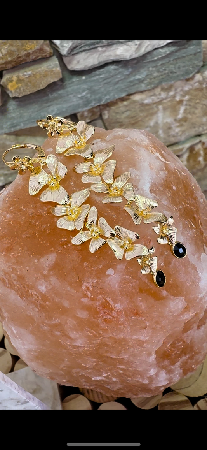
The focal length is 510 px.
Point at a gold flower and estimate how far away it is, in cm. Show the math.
Position in the image: (49, 181)
Edge pixels: (46, 156), (53, 201)
Apparent span = √((53 - 46)² + (201 - 156)²) = 46 px
Real span ≈ 2.1 cm
Depth = focal length × real span / apparent span = 510 × 2.1 / 46 = 23.3 cm
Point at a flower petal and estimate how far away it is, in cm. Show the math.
Position in the image: (55, 195)
Edge pixels: (40, 194), (69, 197)
Apparent span = √((69 - 40)² + (197 - 194)²) = 29 px
Real span ≈ 1.3 cm
Depth = focal length × real span / apparent span = 510 × 1.3 / 29 = 22.9 cm
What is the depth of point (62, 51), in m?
0.313
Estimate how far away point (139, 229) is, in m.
0.229
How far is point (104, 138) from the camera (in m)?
0.257
